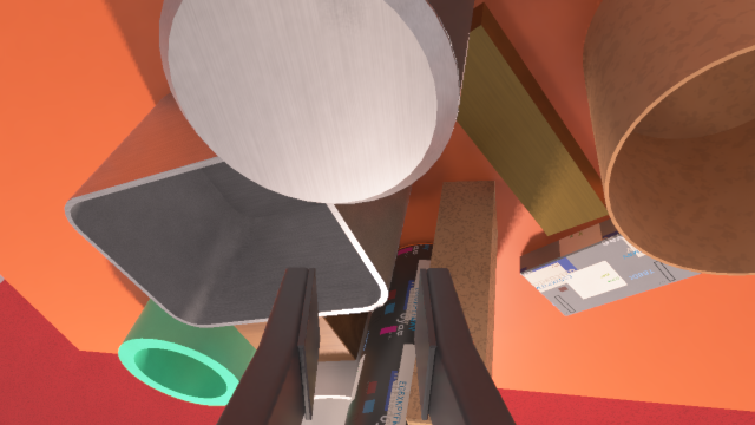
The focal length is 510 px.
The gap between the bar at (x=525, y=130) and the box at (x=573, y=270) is 2.2cm.
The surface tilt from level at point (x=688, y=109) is 0°.
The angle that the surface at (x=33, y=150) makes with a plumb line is 90°.
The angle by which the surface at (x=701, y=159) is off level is 89°.
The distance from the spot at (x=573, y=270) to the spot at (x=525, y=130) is 10.4cm.
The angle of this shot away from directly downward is 46°.
